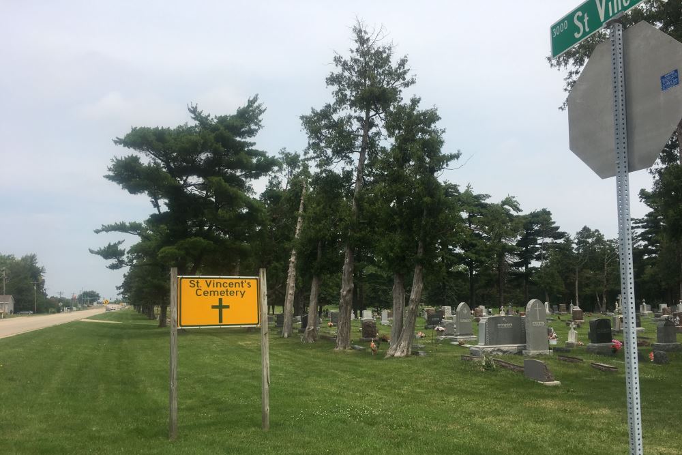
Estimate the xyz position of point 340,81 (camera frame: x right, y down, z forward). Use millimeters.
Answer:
(-16, -6653, 23438)

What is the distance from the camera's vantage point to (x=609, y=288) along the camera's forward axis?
67.2 meters

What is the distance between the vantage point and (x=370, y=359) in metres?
18.4

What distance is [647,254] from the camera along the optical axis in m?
65.3

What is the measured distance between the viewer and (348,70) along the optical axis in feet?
77.2

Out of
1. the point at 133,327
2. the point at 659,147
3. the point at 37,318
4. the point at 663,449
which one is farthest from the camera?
the point at 37,318

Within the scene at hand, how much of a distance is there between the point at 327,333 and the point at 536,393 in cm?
1981

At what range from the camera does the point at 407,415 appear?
856 cm

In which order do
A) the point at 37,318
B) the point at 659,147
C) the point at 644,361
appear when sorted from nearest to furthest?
the point at 659,147
the point at 644,361
the point at 37,318

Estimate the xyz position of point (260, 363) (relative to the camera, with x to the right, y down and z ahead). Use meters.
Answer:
(-2.65, 4.47, 16.84)

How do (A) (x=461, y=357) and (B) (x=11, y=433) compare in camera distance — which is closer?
(B) (x=11, y=433)

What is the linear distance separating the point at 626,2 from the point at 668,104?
0.80 metres

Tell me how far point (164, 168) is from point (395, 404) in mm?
27925

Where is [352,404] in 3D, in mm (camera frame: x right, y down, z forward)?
(210, 3293, 9586)

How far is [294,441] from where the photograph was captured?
22.8 ft

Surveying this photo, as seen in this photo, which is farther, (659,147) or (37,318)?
(37,318)

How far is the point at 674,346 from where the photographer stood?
18.2 m

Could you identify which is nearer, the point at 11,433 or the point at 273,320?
the point at 11,433

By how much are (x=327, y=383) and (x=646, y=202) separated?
101ft

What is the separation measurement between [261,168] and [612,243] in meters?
56.2

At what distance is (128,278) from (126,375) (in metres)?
62.6

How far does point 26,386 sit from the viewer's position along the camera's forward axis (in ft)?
37.9

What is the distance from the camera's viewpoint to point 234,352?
68.2ft
